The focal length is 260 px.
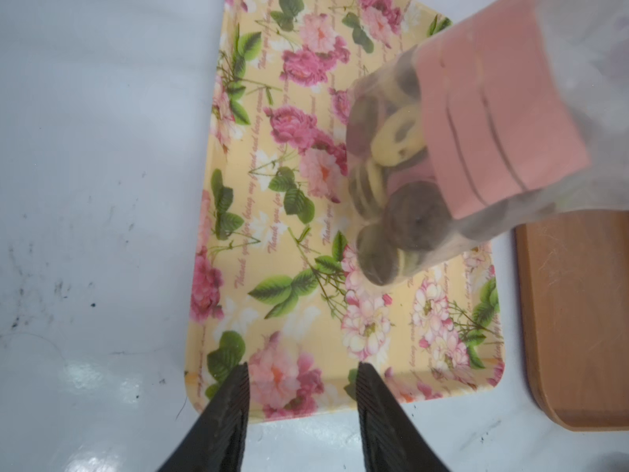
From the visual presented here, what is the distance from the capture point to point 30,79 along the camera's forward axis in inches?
4.87

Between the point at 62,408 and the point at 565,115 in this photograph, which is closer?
the point at 565,115

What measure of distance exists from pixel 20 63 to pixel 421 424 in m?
0.294

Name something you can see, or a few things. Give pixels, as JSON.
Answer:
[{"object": "cookies", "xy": [392, 139]}]

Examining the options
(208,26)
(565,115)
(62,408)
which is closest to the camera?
(565,115)

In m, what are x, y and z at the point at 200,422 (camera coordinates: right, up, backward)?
(-0.029, -0.045, -0.068)

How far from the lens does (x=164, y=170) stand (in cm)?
14.1

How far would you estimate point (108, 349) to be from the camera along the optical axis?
0.119 meters

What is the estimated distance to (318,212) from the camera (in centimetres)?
17.0

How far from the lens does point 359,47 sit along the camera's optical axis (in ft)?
0.687

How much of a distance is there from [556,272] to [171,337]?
323 mm

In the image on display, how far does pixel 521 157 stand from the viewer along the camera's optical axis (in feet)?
0.306

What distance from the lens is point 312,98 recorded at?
0.601ft

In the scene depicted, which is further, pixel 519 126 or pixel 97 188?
pixel 97 188

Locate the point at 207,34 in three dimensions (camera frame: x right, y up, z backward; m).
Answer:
(-0.069, 0.120, -0.164)

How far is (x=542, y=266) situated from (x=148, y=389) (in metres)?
0.316

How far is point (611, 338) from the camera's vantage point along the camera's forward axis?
0.892 feet

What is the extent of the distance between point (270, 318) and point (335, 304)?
0.041m
